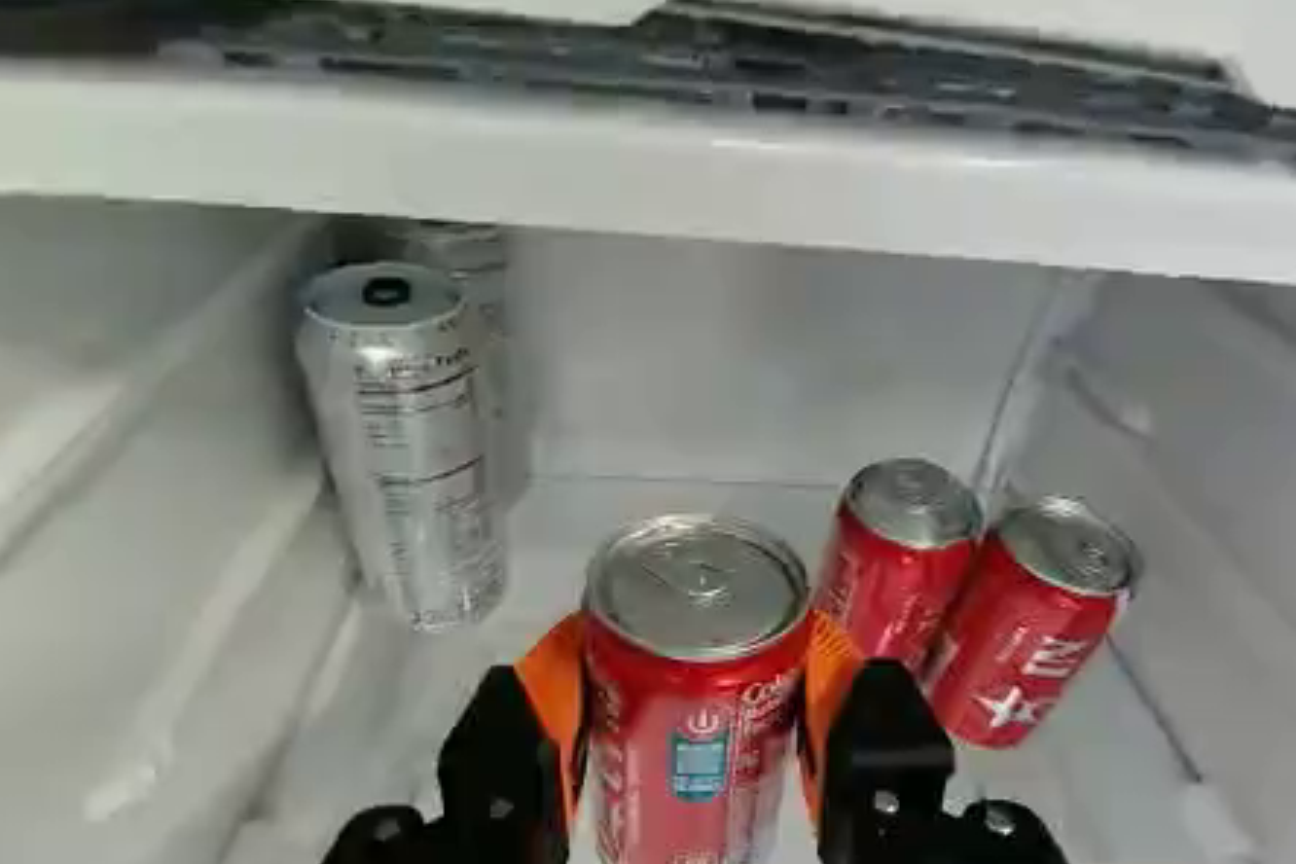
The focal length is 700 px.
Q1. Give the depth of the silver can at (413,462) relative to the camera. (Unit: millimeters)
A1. The camera is 266 mm from the silver can at (413,462).

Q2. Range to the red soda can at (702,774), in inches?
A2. Looks like 5.5 in.

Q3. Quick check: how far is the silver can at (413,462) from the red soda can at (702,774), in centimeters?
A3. Somewhere around 18.1 cm.

